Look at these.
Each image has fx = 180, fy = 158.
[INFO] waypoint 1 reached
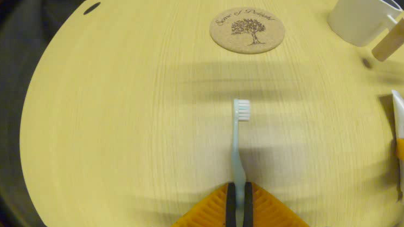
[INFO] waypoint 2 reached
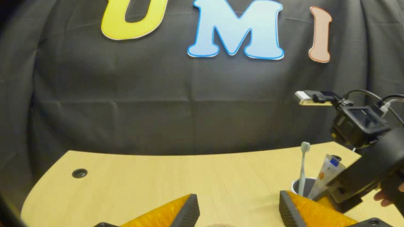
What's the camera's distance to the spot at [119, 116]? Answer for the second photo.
The camera is 69.2 centimeters from the spot at [119, 116].
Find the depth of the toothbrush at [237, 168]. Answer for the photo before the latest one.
Around 16.0 centimeters.
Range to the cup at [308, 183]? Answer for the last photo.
30.2 centimeters from the camera.
